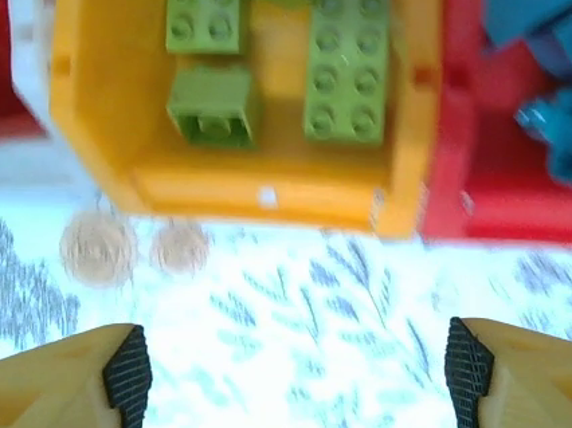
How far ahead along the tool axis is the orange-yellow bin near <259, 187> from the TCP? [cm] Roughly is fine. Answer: 10
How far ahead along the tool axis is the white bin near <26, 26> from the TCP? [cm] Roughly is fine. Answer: 10
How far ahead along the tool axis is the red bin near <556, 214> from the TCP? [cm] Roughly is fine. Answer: 8
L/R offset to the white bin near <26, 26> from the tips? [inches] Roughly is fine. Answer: left 3
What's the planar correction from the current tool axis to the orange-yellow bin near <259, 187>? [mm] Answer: left 12, down 24
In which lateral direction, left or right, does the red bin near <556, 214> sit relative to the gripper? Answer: right
